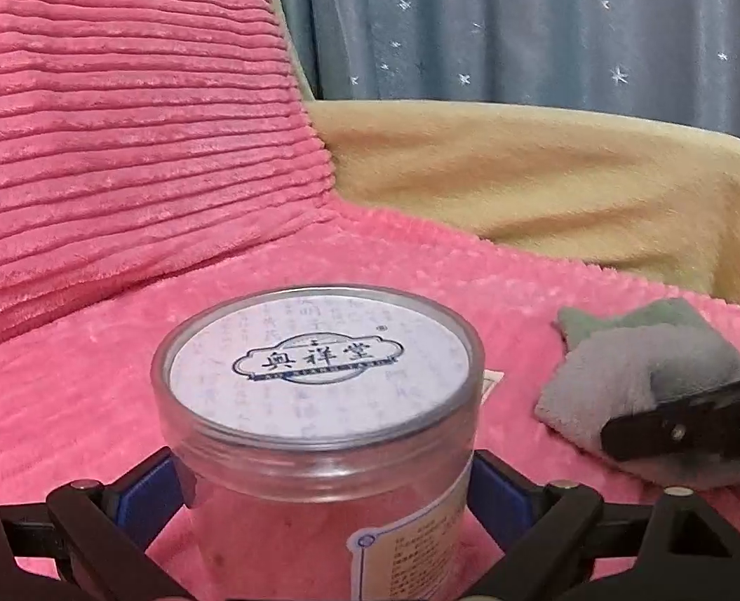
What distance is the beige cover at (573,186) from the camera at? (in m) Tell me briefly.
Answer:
The range from the camera to the beige cover at (573,186) is 0.524 meters.
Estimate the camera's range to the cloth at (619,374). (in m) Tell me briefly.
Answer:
From where the picture was taken, the cloth at (619,374) is about 0.212 meters away.
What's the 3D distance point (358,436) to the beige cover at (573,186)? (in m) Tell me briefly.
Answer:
The actual distance between point (358,436) and the beige cover at (573,186) is close to 0.506 meters.
